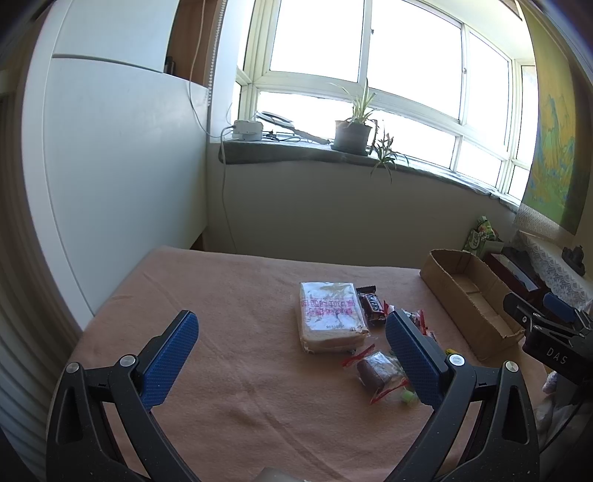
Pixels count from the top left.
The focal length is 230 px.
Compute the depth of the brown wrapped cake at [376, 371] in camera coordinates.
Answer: That's 21.5cm.
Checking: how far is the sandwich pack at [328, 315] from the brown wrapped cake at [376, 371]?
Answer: They're about 9.5cm apart.
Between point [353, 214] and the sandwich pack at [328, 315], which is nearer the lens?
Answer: The closer one is the sandwich pack at [328, 315].
